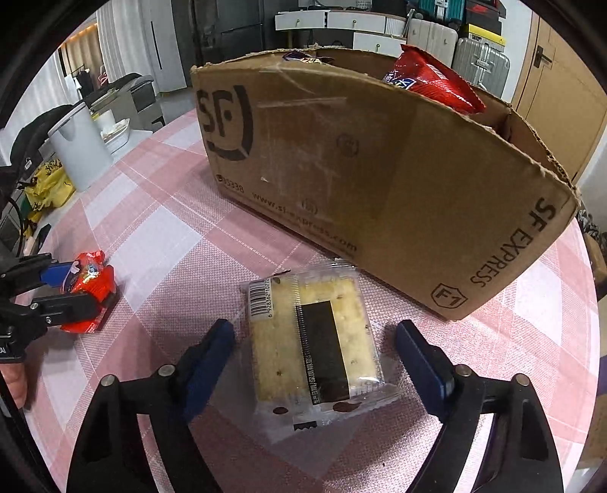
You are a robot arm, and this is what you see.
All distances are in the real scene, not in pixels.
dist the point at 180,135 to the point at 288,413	403 mm.
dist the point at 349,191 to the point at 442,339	111 mm.
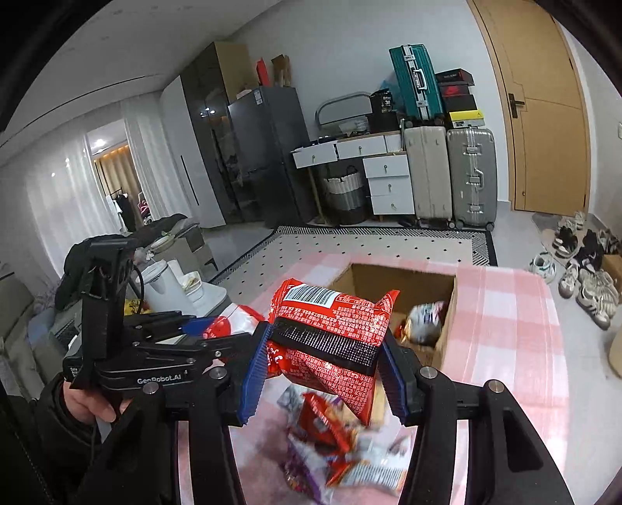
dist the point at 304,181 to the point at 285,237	683 mm.
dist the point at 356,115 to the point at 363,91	307 mm.
